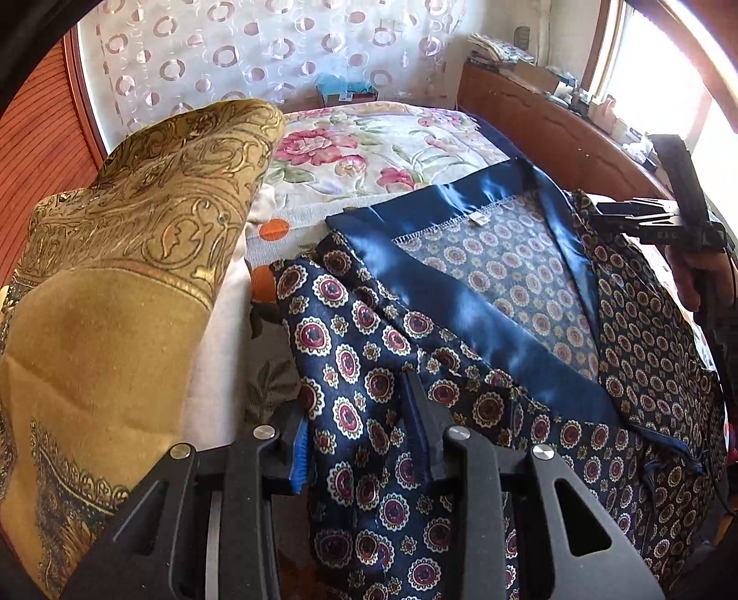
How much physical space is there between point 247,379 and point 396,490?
0.08 m

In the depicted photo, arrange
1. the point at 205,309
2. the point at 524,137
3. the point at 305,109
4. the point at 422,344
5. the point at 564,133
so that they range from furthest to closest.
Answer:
the point at 305,109
the point at 524,137
the point at 564,133
the point at 422,344
the point at 205,309

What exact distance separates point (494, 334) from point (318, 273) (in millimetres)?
94

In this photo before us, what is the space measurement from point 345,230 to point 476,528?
0.15m

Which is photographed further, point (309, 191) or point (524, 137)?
point (524, 137)

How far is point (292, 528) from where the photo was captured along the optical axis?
88 mm

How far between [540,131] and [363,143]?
3.683 feet

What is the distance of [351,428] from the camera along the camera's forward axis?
9.9cm

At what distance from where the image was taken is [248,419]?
0.11m

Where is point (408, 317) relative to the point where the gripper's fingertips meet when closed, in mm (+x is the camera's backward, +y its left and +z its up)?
(-3, -22, 31)

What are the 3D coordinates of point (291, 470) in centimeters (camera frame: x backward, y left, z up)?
(-6.5, 1.8, -4.3)

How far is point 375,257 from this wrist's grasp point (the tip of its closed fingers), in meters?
0.07

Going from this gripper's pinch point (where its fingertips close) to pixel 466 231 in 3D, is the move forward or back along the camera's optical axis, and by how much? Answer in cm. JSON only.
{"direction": "forward", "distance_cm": 5.3}

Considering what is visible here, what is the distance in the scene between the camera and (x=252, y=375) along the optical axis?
0.12 metres

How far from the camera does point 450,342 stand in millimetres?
129

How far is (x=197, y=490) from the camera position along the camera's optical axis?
5.5 centimetres

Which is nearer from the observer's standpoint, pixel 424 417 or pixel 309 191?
pixel 424 417

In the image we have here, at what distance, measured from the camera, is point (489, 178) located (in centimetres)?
21.9

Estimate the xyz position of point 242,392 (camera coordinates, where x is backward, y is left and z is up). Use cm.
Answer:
(-11.2, 5.1, -3.6)

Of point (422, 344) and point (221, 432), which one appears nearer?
point (221, 432)

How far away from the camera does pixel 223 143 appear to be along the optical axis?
0.10 m

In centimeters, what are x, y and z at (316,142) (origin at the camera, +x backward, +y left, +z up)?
(-76.9, 13.8, 51.7)

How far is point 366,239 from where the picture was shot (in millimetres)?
155

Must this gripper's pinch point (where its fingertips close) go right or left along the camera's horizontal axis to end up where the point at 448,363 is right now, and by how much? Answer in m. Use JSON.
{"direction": "right", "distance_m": 0.040}

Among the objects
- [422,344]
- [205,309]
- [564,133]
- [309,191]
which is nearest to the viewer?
[205,309]

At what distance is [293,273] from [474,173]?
0.641 ft

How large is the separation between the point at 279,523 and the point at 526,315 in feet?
0.55
